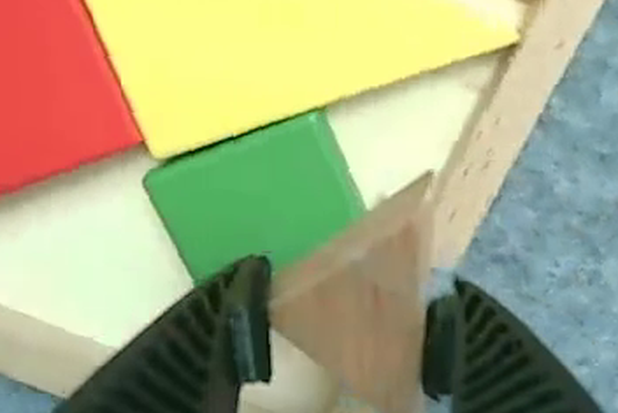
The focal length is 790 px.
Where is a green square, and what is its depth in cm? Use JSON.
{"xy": [269, 192], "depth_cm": 14.4}
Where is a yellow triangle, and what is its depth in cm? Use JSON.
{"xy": [250, 7], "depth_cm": 13.5}
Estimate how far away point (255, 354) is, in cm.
11.3
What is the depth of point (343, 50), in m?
0.14
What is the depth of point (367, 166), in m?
0.15
